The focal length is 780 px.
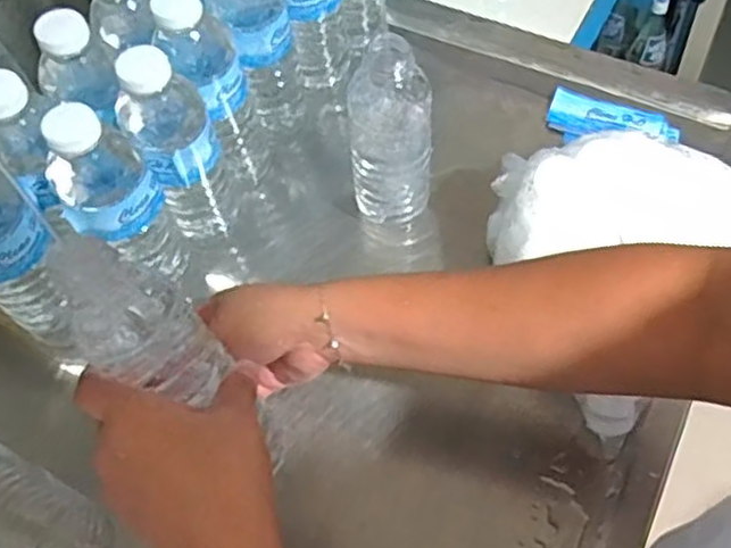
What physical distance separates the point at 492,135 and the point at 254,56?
0.691ft

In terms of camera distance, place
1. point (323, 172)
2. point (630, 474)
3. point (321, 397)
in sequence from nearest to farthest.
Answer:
1. point (630, 474)
2. point (321, 397)
3. point (323, 172)

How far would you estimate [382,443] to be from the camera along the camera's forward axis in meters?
0.538

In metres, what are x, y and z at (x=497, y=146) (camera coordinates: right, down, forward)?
(0.113, -0.110, 0.664)

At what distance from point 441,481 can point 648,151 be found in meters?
0.268

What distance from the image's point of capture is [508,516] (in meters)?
0.506

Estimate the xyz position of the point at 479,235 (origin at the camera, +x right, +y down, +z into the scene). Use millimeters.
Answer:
(89, -30, 604)

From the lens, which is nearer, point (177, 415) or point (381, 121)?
point (177, 415)

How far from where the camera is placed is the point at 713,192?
0.536 metres

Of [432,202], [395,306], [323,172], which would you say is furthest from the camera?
[323,172]

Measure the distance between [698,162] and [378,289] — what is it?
258 millimetres

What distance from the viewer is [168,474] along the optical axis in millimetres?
362

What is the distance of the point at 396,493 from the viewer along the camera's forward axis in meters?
0.519

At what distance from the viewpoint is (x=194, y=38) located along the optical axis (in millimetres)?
543

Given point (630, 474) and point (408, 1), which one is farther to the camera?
point (408, 1)

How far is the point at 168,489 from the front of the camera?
1.177ft

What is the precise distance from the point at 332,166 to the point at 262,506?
0.415m

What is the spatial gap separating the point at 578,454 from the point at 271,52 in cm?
36.8

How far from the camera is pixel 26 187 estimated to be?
0.521m

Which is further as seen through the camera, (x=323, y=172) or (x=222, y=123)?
(x=323, y=172)

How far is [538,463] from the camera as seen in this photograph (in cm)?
52.4

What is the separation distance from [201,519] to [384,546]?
195mm

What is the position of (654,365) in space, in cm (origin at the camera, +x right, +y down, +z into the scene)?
(14.7, 4.7, 38.9)
